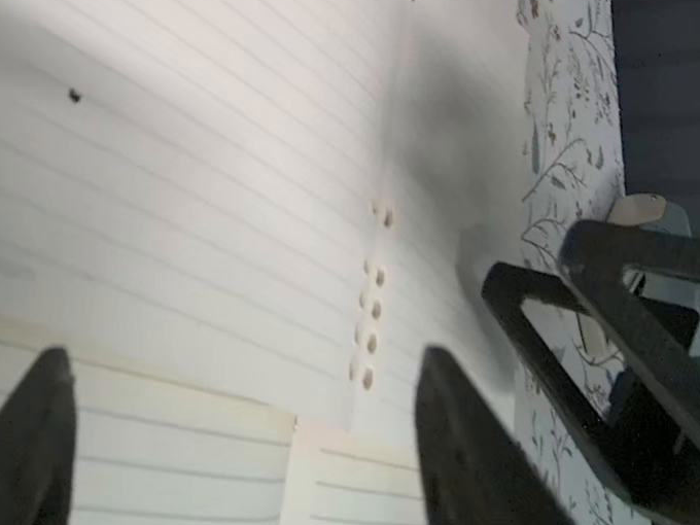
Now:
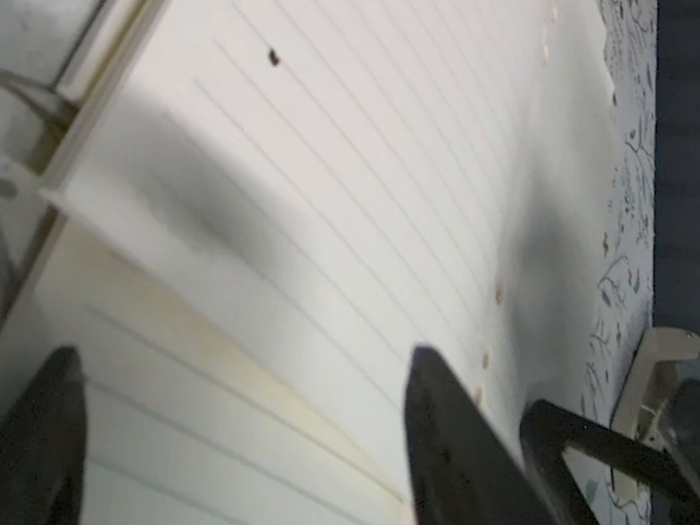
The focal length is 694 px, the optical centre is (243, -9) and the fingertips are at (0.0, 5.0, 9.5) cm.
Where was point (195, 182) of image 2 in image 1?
[6, 223]
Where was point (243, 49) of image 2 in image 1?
[40, 97]
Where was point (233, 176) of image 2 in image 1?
[46, 207]
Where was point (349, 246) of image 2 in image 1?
[186, 231]
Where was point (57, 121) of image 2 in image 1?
out of view
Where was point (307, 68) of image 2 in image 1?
[114, 94]
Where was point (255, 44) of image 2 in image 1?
[53, 89]
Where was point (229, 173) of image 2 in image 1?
[41, 205]
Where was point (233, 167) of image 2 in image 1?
[45, 199]
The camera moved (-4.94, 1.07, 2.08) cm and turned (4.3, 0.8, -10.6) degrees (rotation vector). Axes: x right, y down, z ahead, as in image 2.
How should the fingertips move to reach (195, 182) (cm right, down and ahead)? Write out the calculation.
Match in image 1: (6, 223)
Lens distortion: small
With the camera's turn undone = (6, 223) rotated by (-4.3, -0.8, 10.6) degrees = (-56, 233)
Shift in x = -56 - 195 = -251 px
Pixels from centre = -56 - 243 = -299 px
Depth = (focal length * move right - pixels from centre * move ahead) / shift = (694 * (-4.94) - (-299) * 2.08) / (-251) = (-3428.36 - (-621.92)) / (-251) = -2806.44 / (-251) = 11.2 cm
Right of the camera ~ -0.8 cm
Down from the camera ~ 2.9 cm
From the fingertips = (right, down, depth) - fingertips = (-0.8, 2.9, 11.2) - (0.0, 5.0, 9.5) = (-0.8, -2.1, 1.7) cm
Would closing now pinch that exact spot? no
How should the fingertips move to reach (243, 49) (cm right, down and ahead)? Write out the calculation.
Match in image 1: (40, 97)
Lens distortion: small
With the camera's turn undone = (40, 97) rotated by (-4.3, -0.8, 10.6) degrees = (6, 110)
Shift in x = 6 - 243 = -237 px
Pixels from centre = 6 - 243 = -237 px
Depth = (focal length * move right - pixels from centre * move ahead) / shift = (694 * (-4.94) - (-237) * 2.08) / (-237) = (-3428.36 - (-492.96)) / (-237) = -2935.4 / (-237) = 12.4 cm
Right of the camera = (x - centre x) * depth / focal length = (243 - 243) * 12.4 / 694 = 0.0 cm
Down from the camera = (y - centre y) * depth / focal length = (49 - (-9)) * 12.4 / 694 = 1.0 cm
From the fingertips = (right, down, depth) - fingertips = (0.0, 1.0, 12.4) - (0.0, 5.0, 9.5) = (0.0, -4.0, 2.9) cm
Would closing now pinch that exact spot? no
